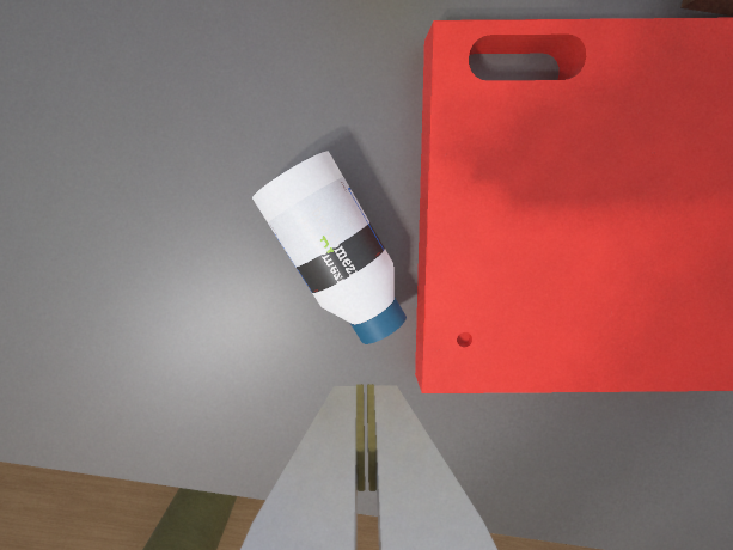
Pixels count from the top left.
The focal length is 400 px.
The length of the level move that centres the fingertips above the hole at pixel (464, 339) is 2.8 inches.
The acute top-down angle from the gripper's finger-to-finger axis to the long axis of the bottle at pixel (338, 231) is 61°.
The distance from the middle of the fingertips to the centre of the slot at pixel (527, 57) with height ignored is 5.6 inches.
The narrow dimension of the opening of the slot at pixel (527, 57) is 0.8 inches.
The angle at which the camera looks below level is 79°.
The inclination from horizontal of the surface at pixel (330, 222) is 17°.
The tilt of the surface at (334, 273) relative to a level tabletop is 11°.
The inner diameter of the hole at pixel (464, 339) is 0.4 inches.
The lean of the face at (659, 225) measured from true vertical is 90°.
